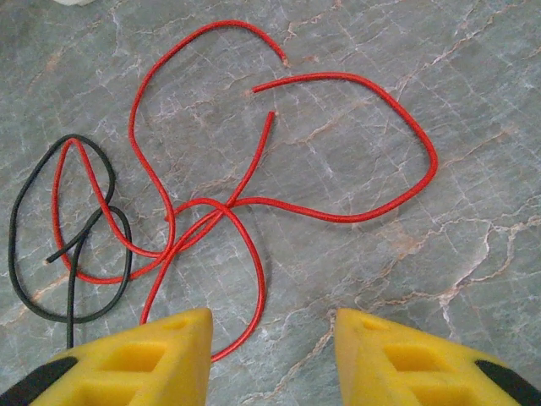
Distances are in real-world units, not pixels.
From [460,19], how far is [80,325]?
265mm

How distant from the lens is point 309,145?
17.3 cm

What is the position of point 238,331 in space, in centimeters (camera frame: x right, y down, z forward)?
(-1.7, 6.4, 16.2)

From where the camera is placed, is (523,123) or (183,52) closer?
(523,123)

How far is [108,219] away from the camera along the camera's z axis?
183mm

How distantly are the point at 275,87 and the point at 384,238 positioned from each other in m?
0.102

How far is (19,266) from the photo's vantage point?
0.710ft

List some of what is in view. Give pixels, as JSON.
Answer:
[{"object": "black cable", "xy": [14, 278]}]

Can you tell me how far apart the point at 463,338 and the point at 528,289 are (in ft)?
0.105

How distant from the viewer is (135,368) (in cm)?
7.1

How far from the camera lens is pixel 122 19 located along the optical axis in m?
0.242

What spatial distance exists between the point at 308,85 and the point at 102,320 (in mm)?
177

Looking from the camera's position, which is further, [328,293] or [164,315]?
[164,315]

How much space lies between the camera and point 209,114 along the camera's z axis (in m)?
0.198

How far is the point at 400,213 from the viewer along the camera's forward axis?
15.2cm

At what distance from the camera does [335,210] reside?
161mm

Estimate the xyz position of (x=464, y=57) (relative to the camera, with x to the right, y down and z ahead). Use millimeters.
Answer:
(93, -70, 159)

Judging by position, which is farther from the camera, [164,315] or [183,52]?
[183,52]
